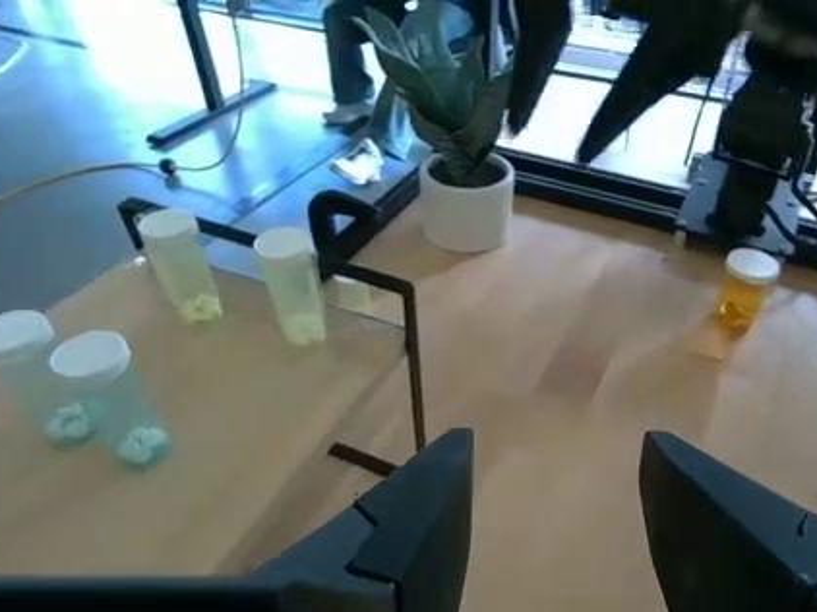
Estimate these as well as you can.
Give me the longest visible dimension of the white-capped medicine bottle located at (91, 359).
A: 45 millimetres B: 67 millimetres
B
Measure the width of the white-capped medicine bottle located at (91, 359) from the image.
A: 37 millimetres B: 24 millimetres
B
